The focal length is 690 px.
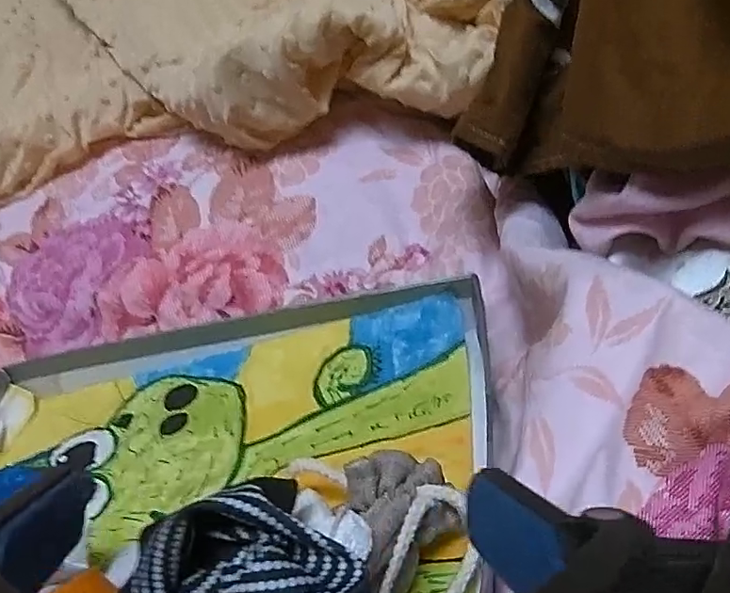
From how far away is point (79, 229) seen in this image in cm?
52.5

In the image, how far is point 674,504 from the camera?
21.5 cm

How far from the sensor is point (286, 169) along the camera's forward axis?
1.655 feet

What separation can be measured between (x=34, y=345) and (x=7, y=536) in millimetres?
449

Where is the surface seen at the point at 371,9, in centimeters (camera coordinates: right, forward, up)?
(0.8, 44.4, 19.3)

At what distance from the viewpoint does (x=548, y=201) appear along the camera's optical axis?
42.6cm

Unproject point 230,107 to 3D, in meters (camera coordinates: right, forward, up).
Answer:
(-0.091, 0.464, 0.131)

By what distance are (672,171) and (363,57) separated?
0.828 ft

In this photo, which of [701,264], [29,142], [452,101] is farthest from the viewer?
[29,142]

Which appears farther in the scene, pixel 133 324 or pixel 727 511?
pixel 133 324

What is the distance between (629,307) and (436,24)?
0.962ft

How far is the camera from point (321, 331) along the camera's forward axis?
42.0 centimetres

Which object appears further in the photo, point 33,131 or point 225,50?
point 33,131

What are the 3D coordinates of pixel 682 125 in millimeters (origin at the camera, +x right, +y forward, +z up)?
(133, 263, 70)

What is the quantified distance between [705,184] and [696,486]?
13.5 centimetres

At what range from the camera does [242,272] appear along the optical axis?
473 mm

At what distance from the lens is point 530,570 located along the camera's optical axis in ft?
0.367

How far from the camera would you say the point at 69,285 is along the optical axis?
1.643 ft

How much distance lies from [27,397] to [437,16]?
41.4 cm

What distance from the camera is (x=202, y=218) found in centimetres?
50.1

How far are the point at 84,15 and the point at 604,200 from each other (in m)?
0.528

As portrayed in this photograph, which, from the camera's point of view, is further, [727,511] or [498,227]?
[498,227]

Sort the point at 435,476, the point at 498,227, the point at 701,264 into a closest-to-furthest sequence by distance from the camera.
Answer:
the point at 435,476, the point at 701,264, the point at 498,227
